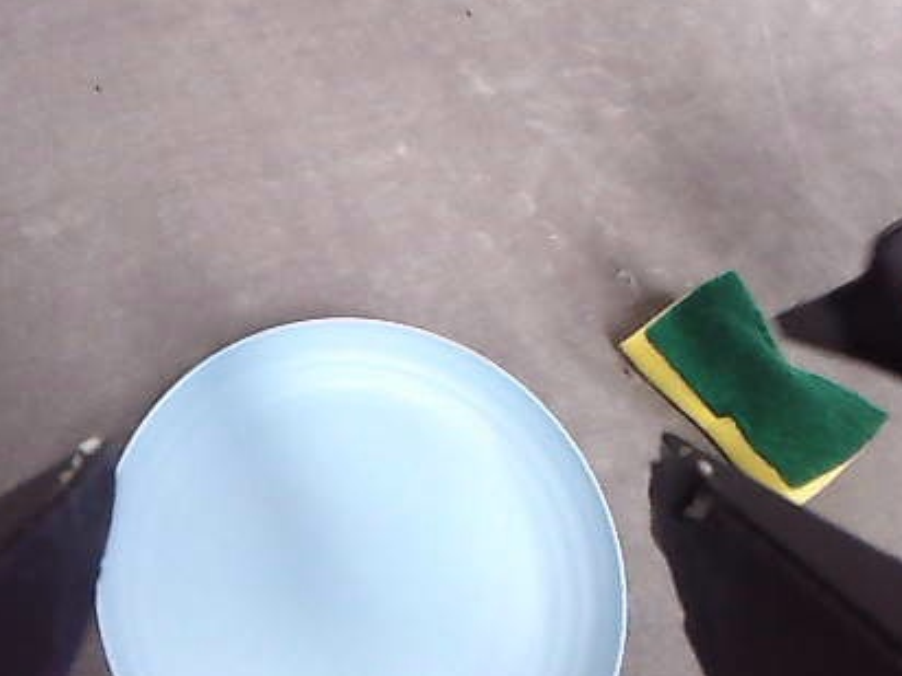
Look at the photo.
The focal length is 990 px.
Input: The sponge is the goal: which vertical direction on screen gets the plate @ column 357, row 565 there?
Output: up
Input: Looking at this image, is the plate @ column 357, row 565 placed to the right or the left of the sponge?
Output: left
